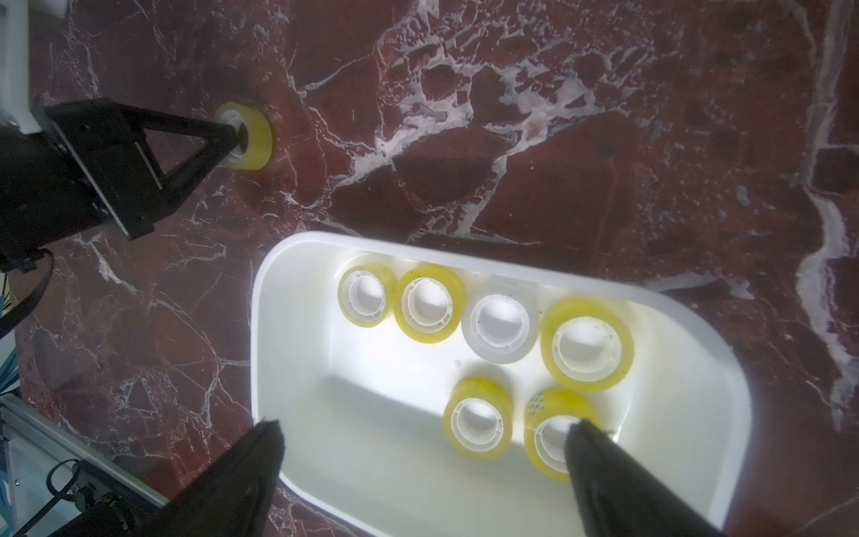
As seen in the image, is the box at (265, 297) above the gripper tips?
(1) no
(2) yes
2
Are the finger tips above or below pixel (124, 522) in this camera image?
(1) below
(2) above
2
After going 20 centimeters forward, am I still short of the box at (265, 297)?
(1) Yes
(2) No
2
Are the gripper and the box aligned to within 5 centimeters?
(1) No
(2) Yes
1
